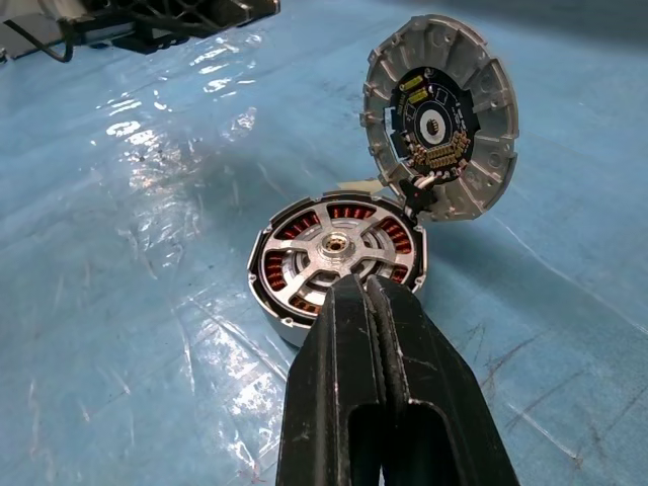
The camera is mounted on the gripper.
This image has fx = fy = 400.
Compute the depth of pixel 501,77 in camera coordinates. Round it. Write numbers in words.
Answer:
Six inches
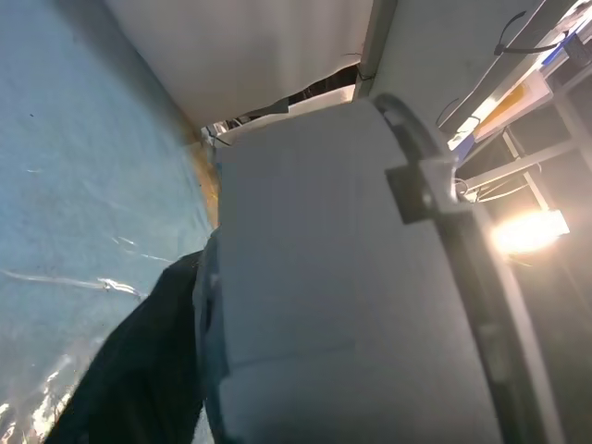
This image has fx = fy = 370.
Compute the depth of pixel 100,166 in camera coordinates. Round it. Write numbers in words.
Answer:
Twelve inches
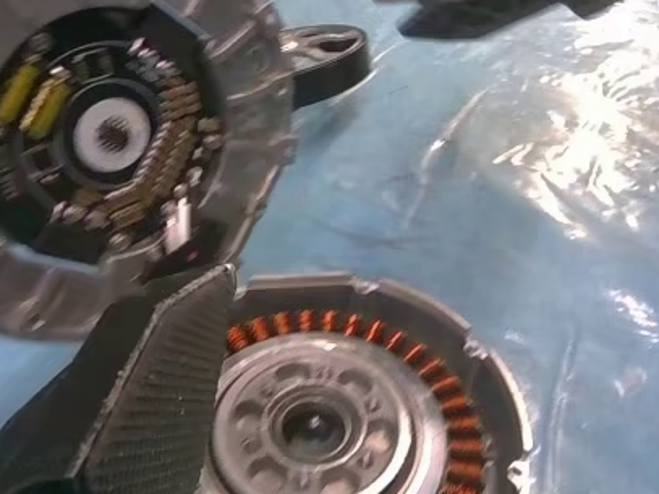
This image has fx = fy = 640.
Compute the depth of pixel 609,209 in camera coordinates. Round it. Write numbers in words.
Answer:
Ten inches
